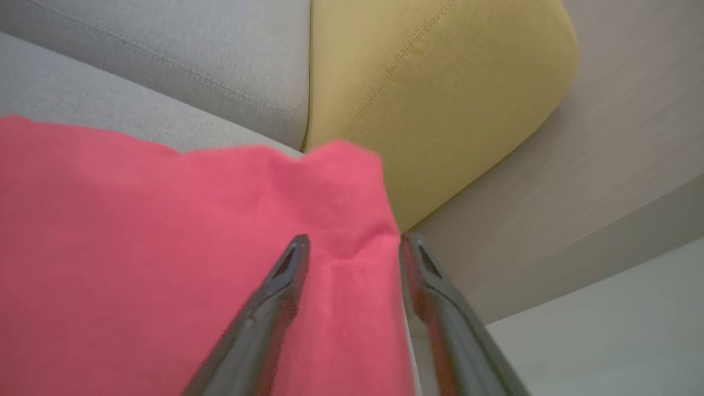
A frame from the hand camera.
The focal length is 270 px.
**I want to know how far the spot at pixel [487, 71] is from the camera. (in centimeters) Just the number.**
35.7

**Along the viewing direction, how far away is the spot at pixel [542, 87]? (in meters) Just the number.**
0.391

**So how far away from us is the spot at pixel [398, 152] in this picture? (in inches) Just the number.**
17.5

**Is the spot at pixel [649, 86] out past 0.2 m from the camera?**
Yes.

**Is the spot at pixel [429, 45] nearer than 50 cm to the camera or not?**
Yes.

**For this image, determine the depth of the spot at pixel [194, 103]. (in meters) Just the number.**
0.381

